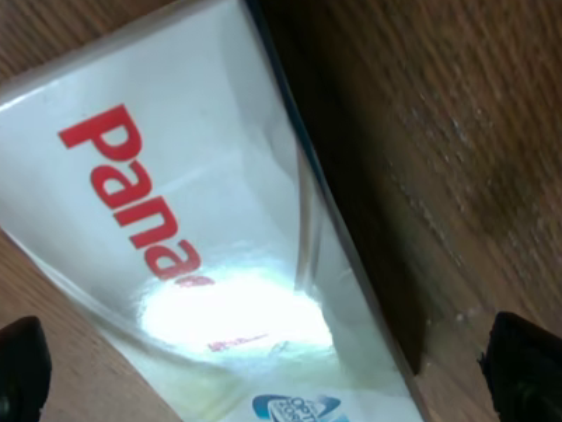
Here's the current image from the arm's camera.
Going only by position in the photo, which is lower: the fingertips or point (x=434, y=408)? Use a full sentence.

Point (x=434, y=408) is lower in the photo.

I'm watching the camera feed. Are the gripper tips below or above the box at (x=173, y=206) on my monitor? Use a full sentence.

The gripper tips appear below the box at (x=173, y=206) in the shot.

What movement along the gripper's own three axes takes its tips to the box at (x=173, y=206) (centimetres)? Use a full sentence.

The arm brings its fingertips to the box at (x=173, y=206) by translating the gripper 1.4 centimeters left, 3.9 centimeters up and 1.2 centimeters back.

